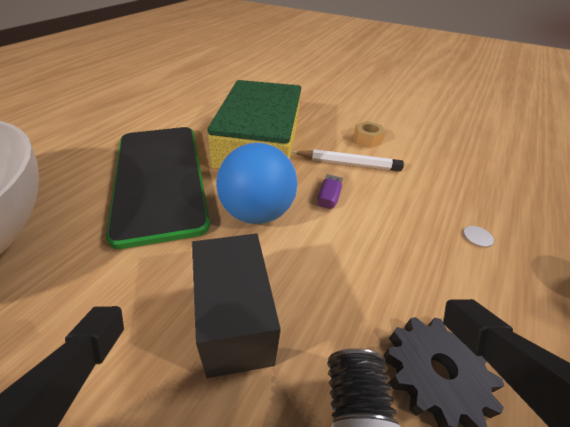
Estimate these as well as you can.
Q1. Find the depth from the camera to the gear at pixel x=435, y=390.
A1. About 150 mm from the camera.

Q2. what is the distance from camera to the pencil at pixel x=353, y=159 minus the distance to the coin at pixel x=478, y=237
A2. 49 mm more distance.

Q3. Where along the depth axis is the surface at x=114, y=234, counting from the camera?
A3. Roughly 198 mm.

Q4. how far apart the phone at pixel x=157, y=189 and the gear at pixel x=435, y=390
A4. Around 214 mm, point to point.

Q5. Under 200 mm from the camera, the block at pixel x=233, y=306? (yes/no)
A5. Yes.

